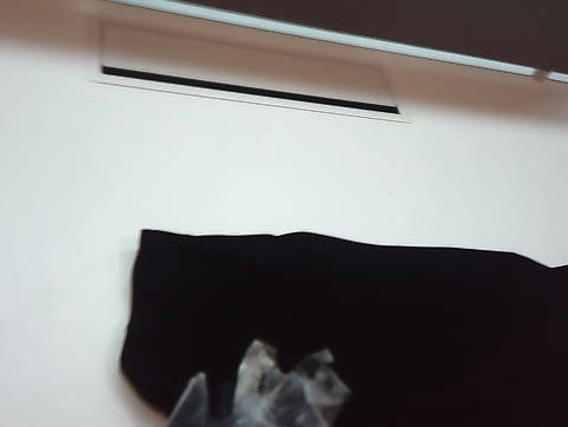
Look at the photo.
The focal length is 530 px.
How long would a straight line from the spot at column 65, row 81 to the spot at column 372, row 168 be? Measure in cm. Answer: 34.4
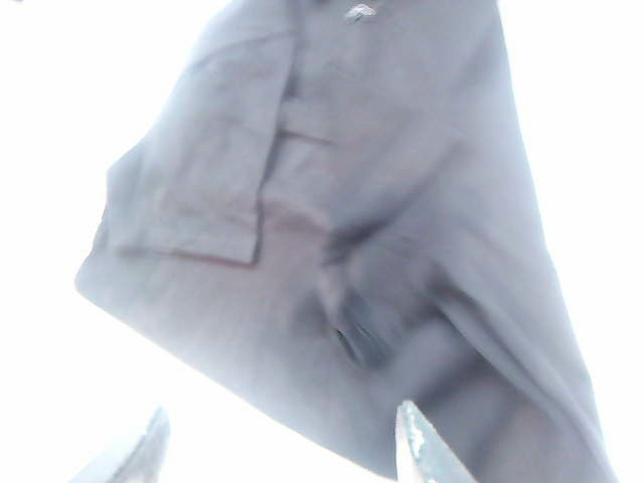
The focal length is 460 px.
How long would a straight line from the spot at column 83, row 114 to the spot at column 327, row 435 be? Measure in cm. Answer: 46.3
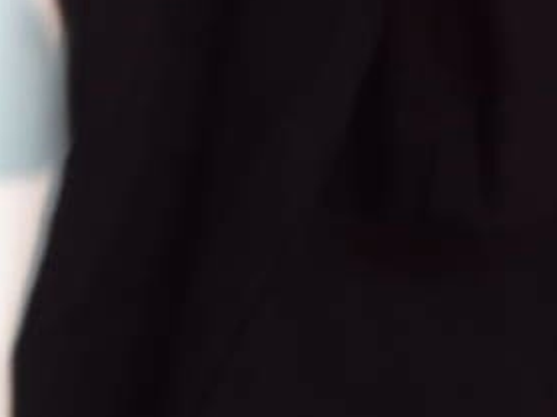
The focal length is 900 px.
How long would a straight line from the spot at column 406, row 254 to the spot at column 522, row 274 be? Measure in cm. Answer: 2.9
